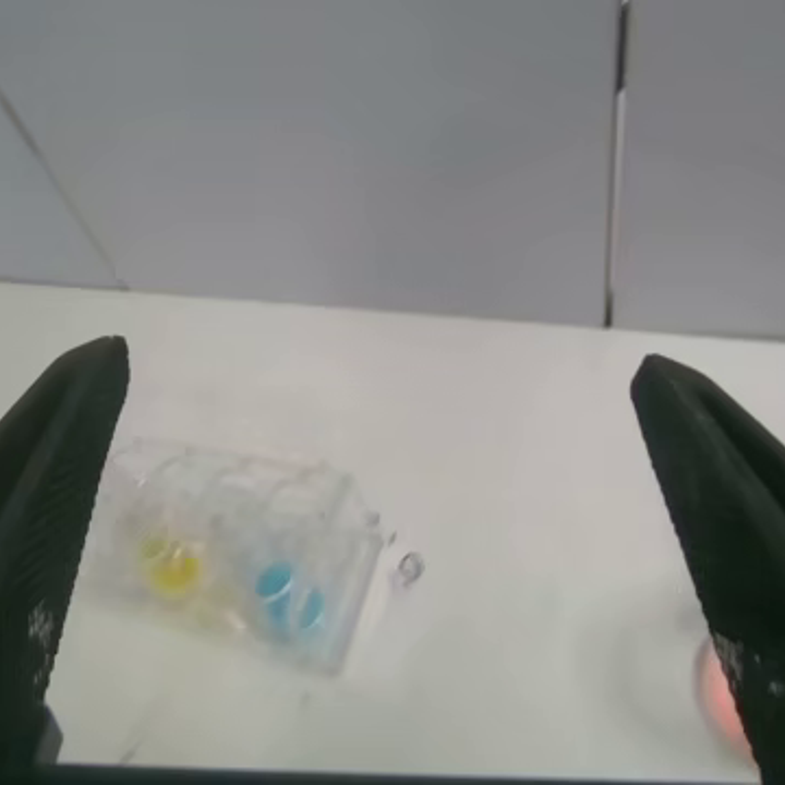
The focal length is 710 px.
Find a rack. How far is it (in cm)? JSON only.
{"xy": [306, 506], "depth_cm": 37.2}
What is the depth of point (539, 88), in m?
0.351
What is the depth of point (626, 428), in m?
0.412
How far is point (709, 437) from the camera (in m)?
0.099
